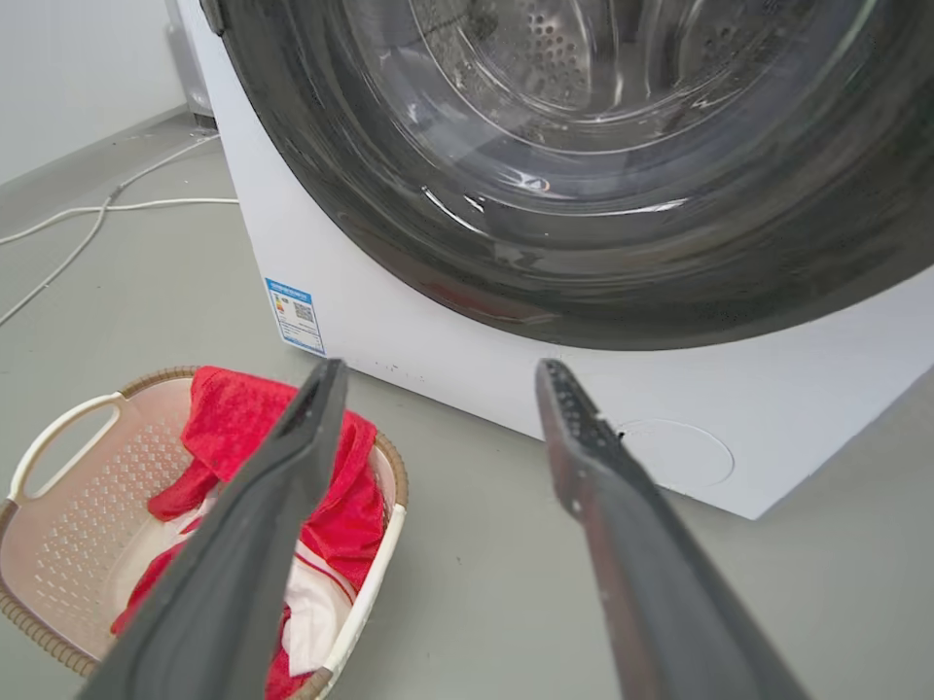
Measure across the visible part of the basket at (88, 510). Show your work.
Physical size ≈ 23.7 cm
Opposite edges: (22, 631), (166, 370)
Size in the image = √((166 − 22)² + (631 − 370)²) = 298 px
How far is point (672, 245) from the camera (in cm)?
31.0
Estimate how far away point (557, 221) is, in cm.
35.1
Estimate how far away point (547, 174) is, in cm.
35.8
